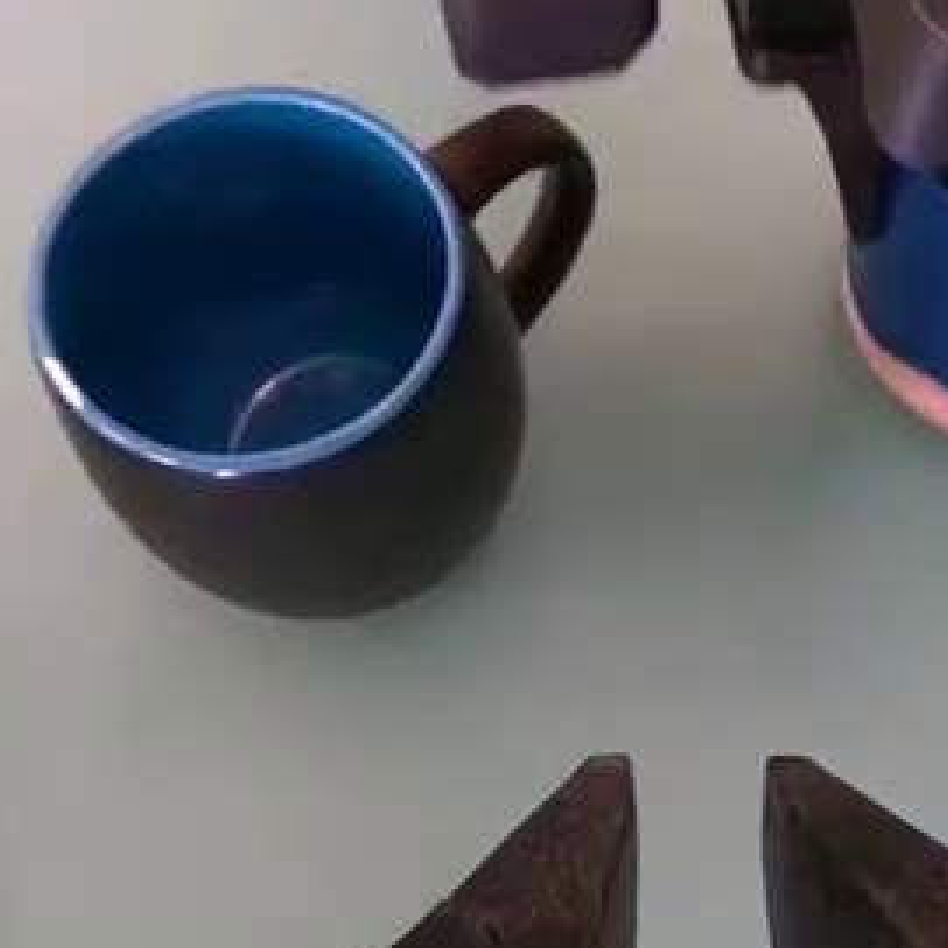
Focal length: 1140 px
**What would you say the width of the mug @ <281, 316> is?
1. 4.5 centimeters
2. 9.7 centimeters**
2

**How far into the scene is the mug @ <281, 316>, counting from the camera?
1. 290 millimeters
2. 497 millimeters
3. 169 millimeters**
1

